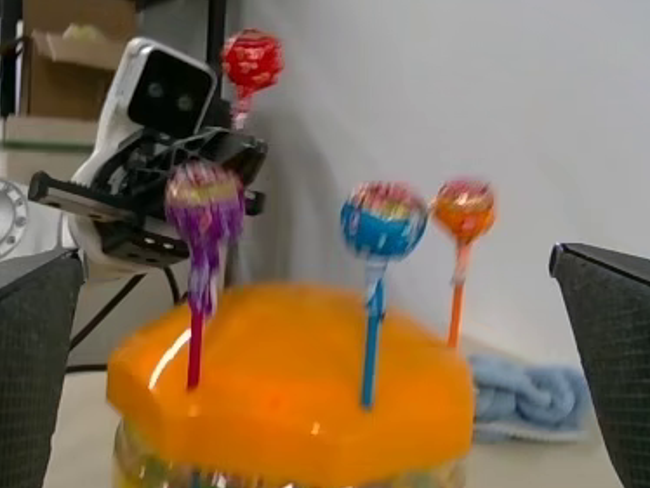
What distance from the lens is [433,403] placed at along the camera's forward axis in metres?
0.232

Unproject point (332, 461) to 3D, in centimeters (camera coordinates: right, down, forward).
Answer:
(0.2, 6.6, 21.1)

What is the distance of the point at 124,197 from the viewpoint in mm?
301

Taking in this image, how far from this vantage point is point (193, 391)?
0.713ft

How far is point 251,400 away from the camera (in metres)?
0.213

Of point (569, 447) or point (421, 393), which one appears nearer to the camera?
point (421, 393)

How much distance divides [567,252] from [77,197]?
23.4 cm

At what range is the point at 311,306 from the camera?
267mm

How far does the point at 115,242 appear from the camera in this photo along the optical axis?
1.014ft

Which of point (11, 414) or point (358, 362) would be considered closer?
point (11, 414)

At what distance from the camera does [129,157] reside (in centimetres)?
31.2

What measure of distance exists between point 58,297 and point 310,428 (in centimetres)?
13.3

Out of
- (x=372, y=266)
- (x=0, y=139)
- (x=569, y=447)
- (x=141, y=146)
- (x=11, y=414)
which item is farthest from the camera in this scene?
(x=0, y=139)

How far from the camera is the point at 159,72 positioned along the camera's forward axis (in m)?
0.322

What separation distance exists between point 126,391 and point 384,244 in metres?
0.107

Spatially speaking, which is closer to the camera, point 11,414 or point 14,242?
point 11,414

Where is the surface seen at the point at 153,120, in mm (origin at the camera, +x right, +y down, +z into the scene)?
(-83, -60, 326)

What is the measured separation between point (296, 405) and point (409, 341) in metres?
0.060

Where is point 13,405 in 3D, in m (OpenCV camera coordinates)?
(-0.035, 0.018, 0.074)

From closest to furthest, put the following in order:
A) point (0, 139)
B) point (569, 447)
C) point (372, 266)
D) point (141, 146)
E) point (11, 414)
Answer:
point (11, 414) < point (372, 266) < point (141, 146) < point (569, 447) < point (0, 139)

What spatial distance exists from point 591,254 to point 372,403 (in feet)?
0.447

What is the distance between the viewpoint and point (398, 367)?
23.5cm
